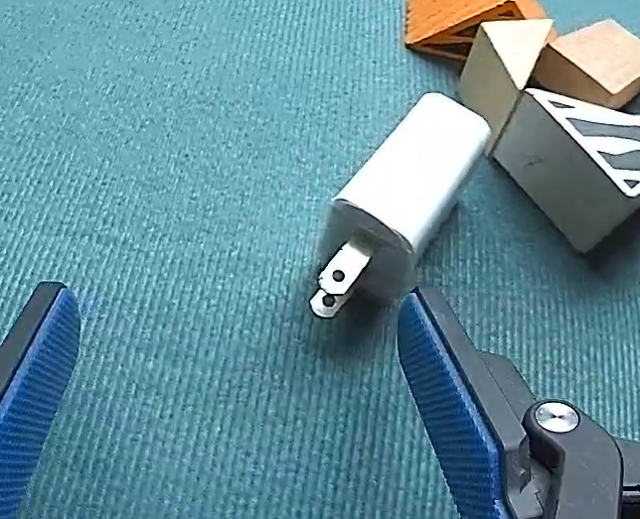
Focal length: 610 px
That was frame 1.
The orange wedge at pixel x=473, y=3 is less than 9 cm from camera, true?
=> Nope
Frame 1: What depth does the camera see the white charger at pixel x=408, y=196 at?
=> Roughly 12.8 cm
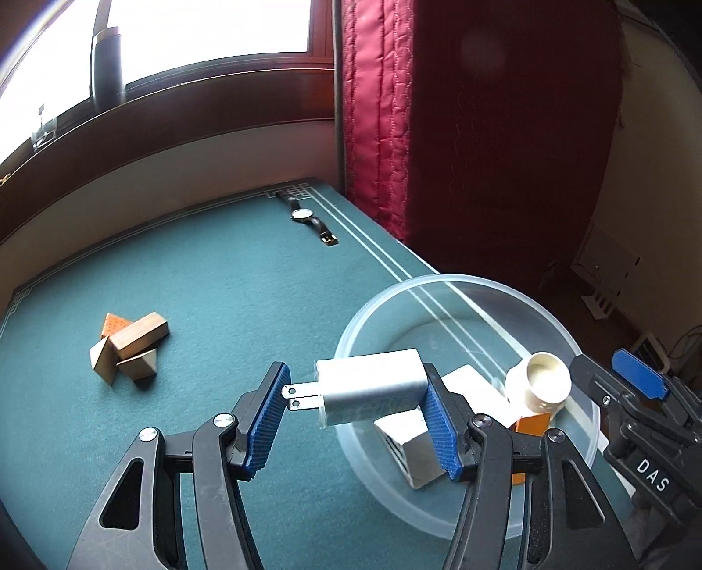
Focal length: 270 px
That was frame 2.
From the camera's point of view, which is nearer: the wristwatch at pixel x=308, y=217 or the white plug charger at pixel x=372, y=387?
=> The white plug charger
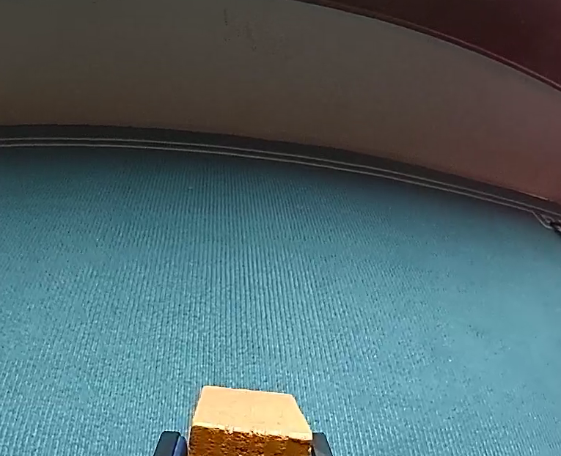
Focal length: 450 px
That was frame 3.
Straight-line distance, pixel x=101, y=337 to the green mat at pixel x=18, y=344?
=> Roughly 3.4 cm
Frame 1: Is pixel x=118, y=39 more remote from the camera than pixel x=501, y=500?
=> Yep
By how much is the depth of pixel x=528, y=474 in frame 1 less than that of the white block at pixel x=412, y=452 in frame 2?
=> 6.0 cm
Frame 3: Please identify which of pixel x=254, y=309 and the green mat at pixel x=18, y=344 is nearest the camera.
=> The green mat at pixel x=18, y=344
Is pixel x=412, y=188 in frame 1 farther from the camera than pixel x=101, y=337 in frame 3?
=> Nope
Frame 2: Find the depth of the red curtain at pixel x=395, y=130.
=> Roughly 28.9 cm
